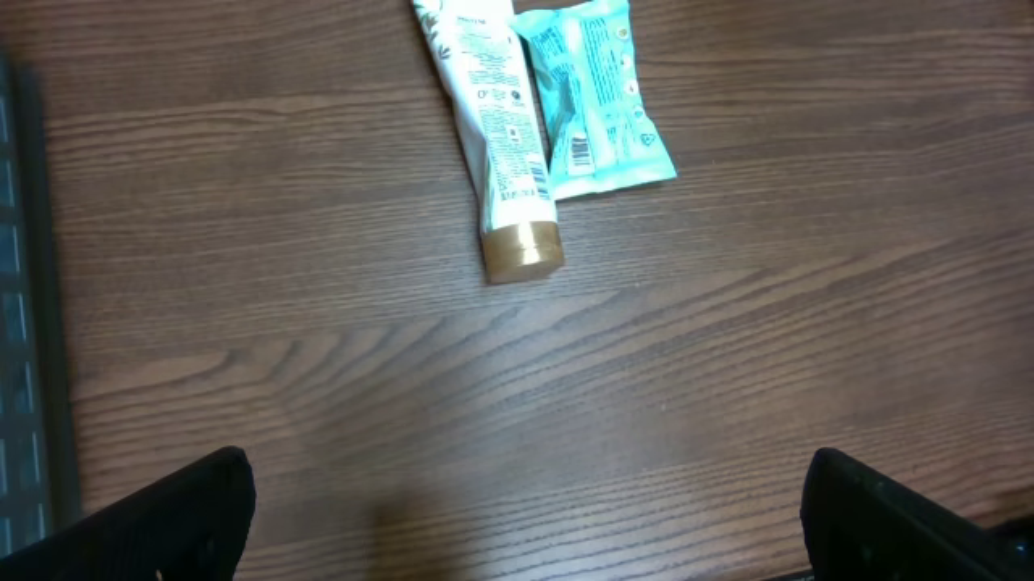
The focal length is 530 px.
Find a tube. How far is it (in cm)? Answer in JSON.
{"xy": [472, 39], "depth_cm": 32.9}
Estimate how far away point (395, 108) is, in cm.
35.3
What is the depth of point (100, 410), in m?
0.31
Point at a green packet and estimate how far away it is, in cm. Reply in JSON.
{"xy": [611, 155], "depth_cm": 34.1}
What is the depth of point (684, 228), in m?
0.37
